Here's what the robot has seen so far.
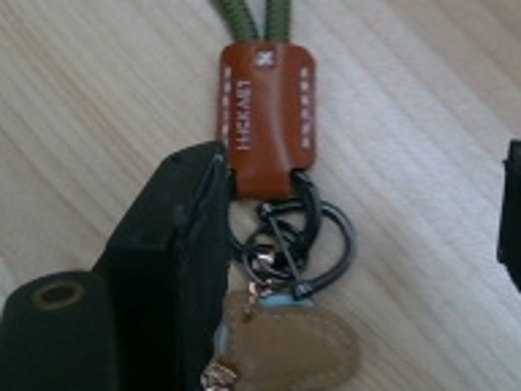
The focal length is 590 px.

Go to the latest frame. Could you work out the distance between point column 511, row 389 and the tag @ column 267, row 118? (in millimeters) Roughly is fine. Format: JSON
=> {"estimate_mm": 91}
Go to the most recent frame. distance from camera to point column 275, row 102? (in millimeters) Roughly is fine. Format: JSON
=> {"estimate_mm": 148}
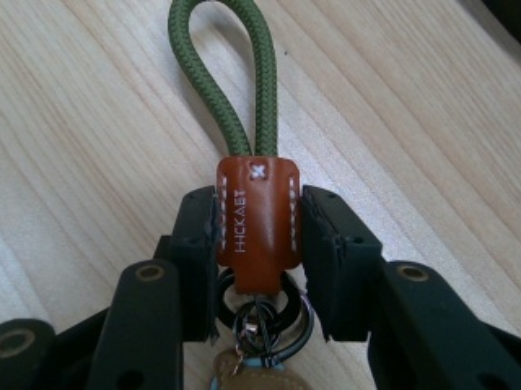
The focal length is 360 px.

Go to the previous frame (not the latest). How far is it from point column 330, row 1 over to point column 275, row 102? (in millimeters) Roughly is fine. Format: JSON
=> {"estimate_mm": 38}
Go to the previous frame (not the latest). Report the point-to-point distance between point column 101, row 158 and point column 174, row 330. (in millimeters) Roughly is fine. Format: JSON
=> {"estimate_mm": 96}
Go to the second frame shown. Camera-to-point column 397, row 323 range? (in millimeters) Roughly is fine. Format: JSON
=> {"estimate_mm": 63}
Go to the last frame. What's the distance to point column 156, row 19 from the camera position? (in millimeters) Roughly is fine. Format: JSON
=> {"estimate_mm": 128}
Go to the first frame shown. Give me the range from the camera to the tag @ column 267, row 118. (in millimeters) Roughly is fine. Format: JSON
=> {"estimate_mm": 147}
